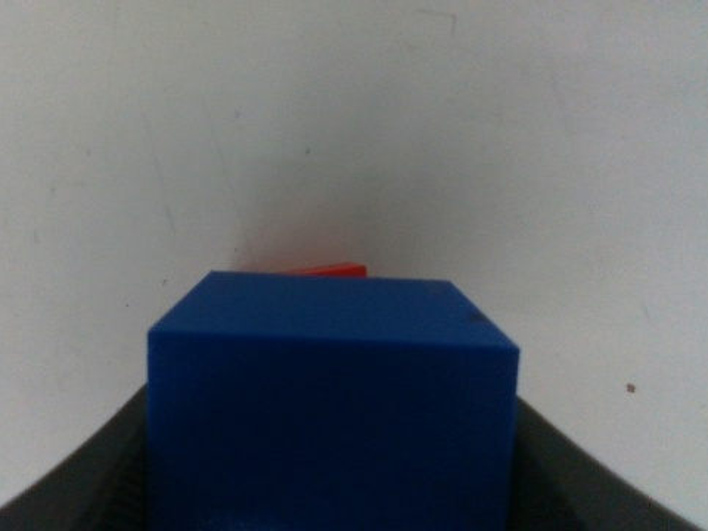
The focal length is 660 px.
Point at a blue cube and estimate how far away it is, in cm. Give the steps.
Location: (332, 396)
Edge pixels: (148, 401), (515, 401)
Size in pixels = 515 − 148 = 367 px
Real size ≈ 5.8 cm
Distance = focal length × real size ÷ size in pixels = 660 × 5.8 ÷ 367 = 10.4 cm
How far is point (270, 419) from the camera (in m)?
0.109
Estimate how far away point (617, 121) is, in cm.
25.1
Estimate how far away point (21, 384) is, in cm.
24.2
